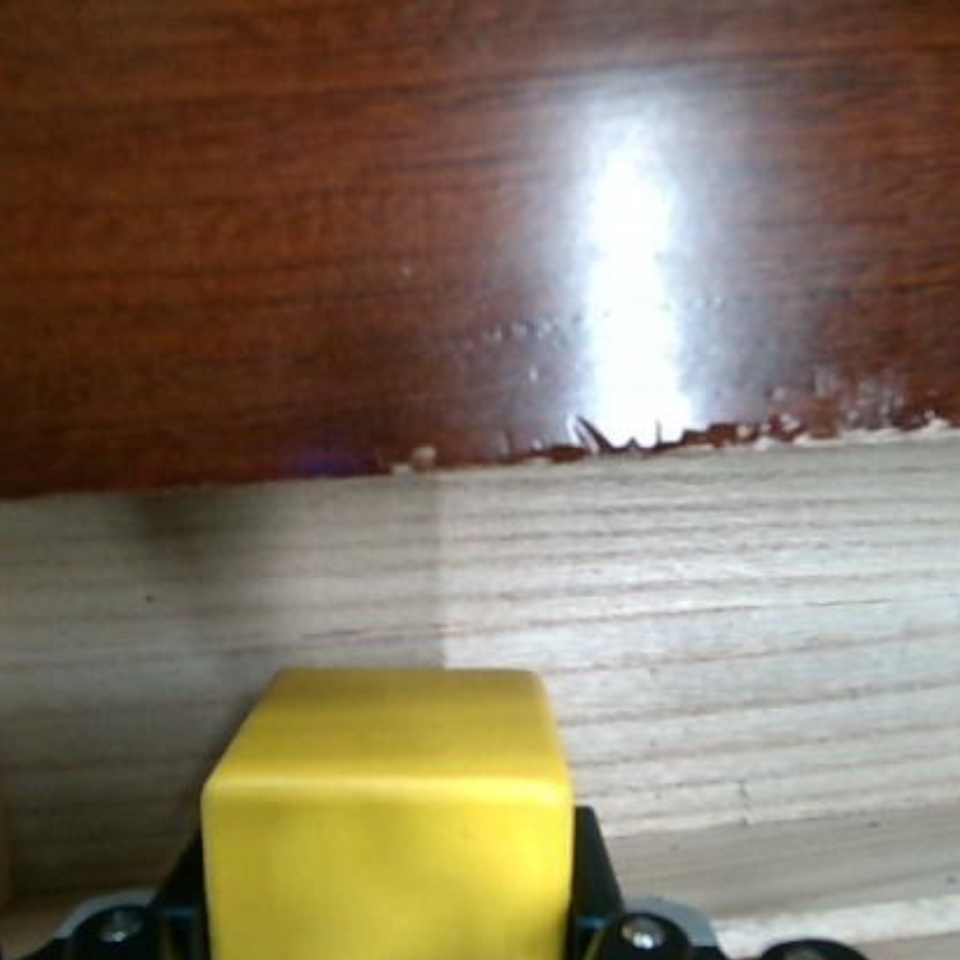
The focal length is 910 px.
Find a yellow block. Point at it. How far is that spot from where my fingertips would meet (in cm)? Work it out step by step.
Where the fingertips would meet: pixel (410, 853), depth ≈ 16.4 cm
Yellow block: pixel (387, 807), depth ≈ 12.4 cm
Ahead = object depth - fingertip depth = 12.4 - 16.4 = -4.0 cm
Right of the fingertips ≈ 0.0 cm
Down from the fingertips ≈ -2.1 cm
Total distance = √(ahead² + right² + down²) = √((-4.0)² + 0.0² + (-2.1)²) = 4.5 cm
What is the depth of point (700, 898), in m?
0.192
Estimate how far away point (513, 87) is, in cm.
11.5
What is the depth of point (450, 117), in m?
0.114
